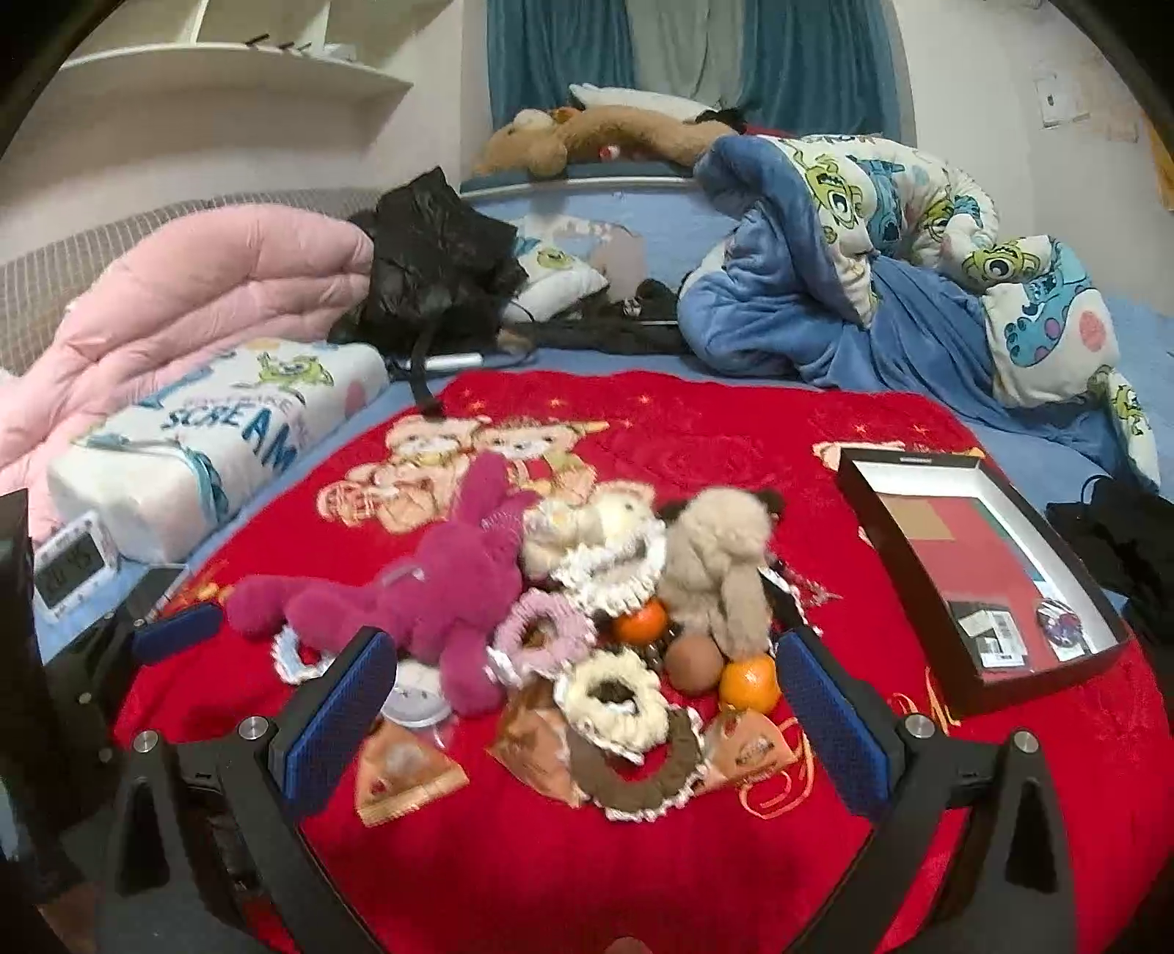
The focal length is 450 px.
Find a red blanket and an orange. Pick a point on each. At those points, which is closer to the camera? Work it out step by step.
Red blanket: pixel (495, 866), depth ≈ 15.0 cm
Orange: pixel (642, 627), depth ≈ 25.7 cm
Compare the depths: 15.0 < 25.7
Closer to the camera: red blanket
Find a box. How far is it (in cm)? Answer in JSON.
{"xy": [963, 518], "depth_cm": 34.4}
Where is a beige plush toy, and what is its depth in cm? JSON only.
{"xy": [536, 144], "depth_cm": 103.4}
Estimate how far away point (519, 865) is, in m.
0.151
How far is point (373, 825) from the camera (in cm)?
16.1
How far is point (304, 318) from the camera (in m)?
0.881
